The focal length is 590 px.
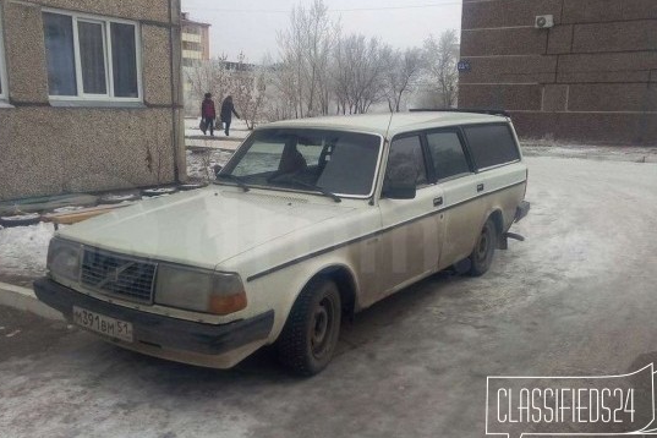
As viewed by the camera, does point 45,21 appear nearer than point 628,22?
Yes

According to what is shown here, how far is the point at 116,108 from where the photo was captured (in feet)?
29.4

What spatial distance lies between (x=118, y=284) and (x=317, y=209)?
1403 mm

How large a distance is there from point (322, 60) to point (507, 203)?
3285 cm

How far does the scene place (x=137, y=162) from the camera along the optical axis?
30.8 feet

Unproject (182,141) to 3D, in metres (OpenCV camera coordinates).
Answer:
(-2.51, -1.34, 10.12)

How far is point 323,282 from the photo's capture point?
3803 millimetres

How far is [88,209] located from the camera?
7.10 meters

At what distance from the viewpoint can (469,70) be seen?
2614 cm

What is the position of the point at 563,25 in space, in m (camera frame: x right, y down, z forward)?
(9.06, -7.49, 23.28)

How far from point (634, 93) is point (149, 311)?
76.1ft

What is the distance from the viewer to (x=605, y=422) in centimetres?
332

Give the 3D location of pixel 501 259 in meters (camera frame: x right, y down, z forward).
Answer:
(1.92, 0.46, 6.67)

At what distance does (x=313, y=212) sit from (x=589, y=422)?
6.77ft

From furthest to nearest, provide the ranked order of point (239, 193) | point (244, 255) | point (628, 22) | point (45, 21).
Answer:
point (628, 22)
point (45, 21)
point (239, 193)
point (244, 255)

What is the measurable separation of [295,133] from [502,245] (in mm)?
2962

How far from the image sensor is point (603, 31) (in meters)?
22.5

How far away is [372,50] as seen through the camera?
51.9 metres

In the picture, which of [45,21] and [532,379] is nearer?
[532,379]

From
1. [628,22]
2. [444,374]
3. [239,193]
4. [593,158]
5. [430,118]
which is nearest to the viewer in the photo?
[444,374]

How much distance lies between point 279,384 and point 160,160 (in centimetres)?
687

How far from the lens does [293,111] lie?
38064 mm
